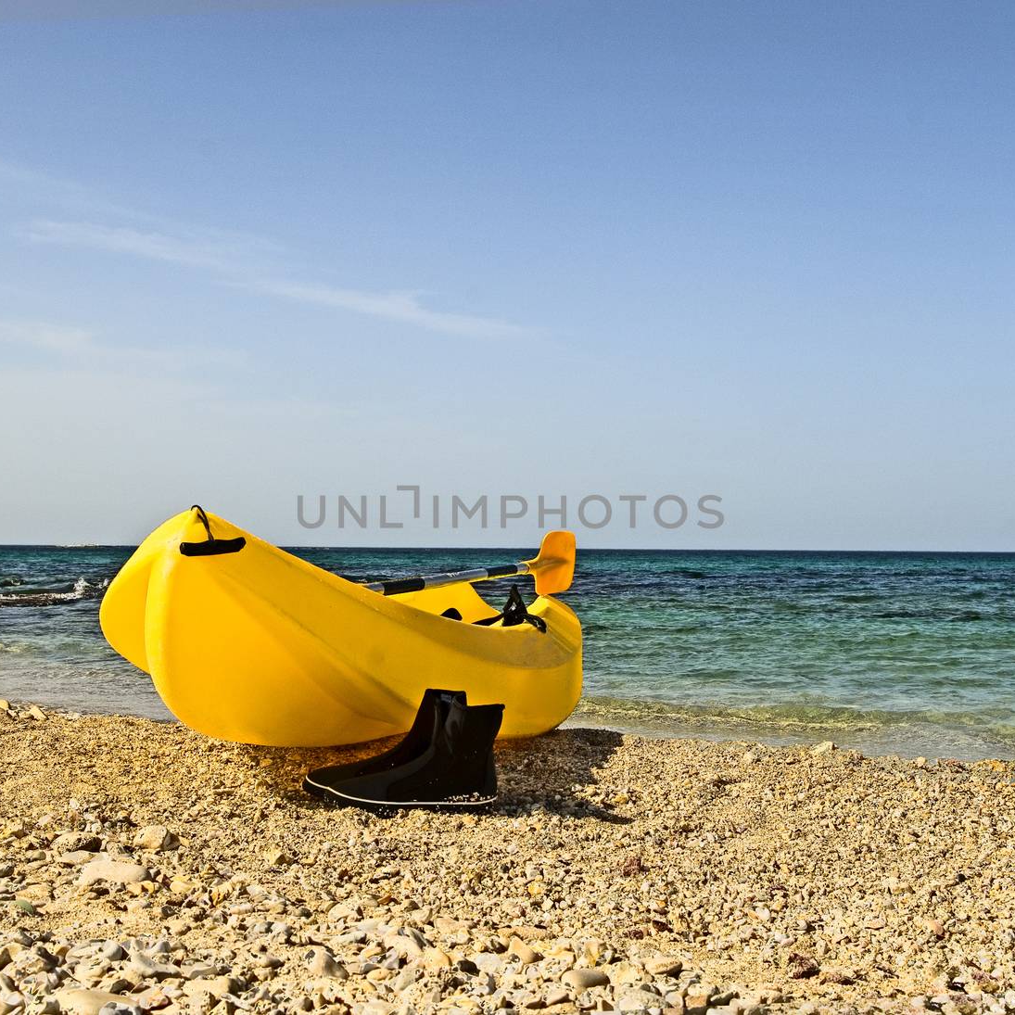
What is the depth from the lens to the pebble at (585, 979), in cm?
242.0
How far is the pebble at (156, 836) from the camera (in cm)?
350.4
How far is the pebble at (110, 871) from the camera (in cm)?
310.7
